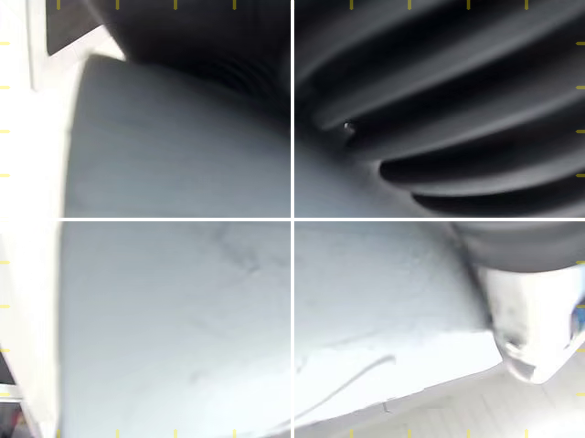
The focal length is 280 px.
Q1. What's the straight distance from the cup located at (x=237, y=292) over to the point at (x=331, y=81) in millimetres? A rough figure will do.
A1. The point at (x=331, y=81) lies at a distance from the cup located at (x=237, y=292) of about 49mm.

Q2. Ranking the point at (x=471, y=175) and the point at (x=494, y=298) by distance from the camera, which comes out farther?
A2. Between the point at (x=471, y=175) and the point at (x=494, y=298), the greater distance from the camera belongs to the point at (x=494, y=298).

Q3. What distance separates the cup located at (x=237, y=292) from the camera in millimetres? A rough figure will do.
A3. The cup located at (x=237, y=292) lies at roughly 59mm from the camera.

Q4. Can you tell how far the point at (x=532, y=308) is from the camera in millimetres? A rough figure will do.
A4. The point at (x=532, y=308) is at a depth of 87mm.

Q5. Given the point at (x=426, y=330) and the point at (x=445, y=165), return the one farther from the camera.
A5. In this photo, of the point at (x=426, y=330) and the point at (x=445, y=165), the more distant one is the point at (x=426, y=330).

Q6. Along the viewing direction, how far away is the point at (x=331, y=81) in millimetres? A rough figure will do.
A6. The point at (x=331, y=81) sits 57mm from the camera.

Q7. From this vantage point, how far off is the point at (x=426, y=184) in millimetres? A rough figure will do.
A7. Measured from the camera, the point at (x=426, y=184) is 66mm away.

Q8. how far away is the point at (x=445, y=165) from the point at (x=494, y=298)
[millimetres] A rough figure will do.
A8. The point at (x=445, y=165) lies at a distance from the point at (x=494, y=298) of about 57mm.

